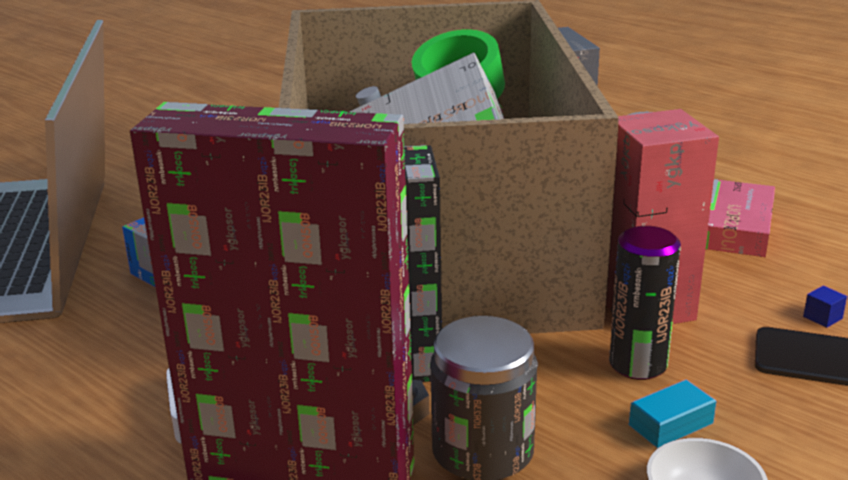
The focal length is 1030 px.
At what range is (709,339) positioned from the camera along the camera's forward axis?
0.983 metres

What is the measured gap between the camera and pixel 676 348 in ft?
3.186

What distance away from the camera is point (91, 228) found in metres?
1.220

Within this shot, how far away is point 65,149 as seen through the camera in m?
1.016

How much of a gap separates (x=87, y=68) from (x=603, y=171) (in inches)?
23.11

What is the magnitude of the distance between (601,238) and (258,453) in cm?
37.6

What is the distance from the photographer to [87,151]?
45.87 inches

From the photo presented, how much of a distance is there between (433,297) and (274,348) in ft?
0.639

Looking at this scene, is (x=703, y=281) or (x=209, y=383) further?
(x=703, y=281)

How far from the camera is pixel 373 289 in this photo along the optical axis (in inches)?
27.36

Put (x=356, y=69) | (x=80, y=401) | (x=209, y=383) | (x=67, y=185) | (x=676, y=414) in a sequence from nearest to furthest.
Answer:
1. (x=209, y=383)
2. (x=676, y=414)
3. (x=80, y=401)
4. (x=67, y=185)
5. (x=356, y=69)

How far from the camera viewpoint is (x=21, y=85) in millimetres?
1686

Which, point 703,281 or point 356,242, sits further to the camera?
point 703,281

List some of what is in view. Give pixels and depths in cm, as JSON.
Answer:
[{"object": "jar", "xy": [483, 398], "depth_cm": 76.7}, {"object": "block", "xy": [672, 413], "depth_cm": 84.2}]

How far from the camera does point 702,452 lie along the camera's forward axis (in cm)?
81.2

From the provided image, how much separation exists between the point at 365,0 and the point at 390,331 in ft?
4.977

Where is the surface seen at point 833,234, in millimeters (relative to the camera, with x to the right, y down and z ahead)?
(466, -6, 1167)

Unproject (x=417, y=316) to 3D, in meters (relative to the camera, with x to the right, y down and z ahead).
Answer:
(-0.006, 0.067, 0.897)
